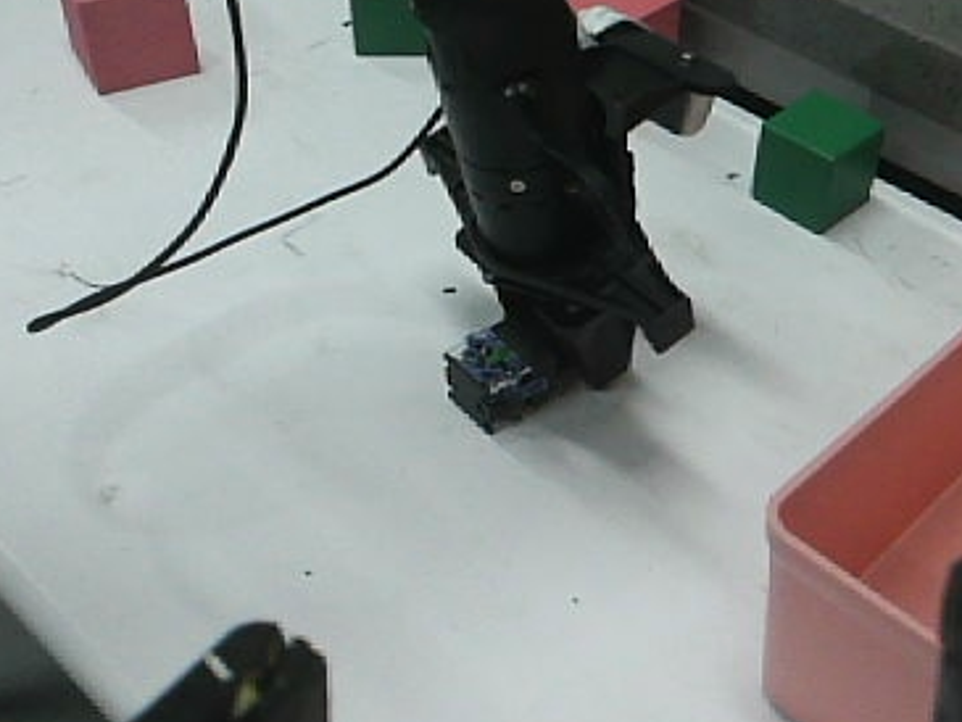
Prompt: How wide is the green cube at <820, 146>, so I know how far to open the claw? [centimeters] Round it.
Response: 7

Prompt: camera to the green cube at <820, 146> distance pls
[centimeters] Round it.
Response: 67

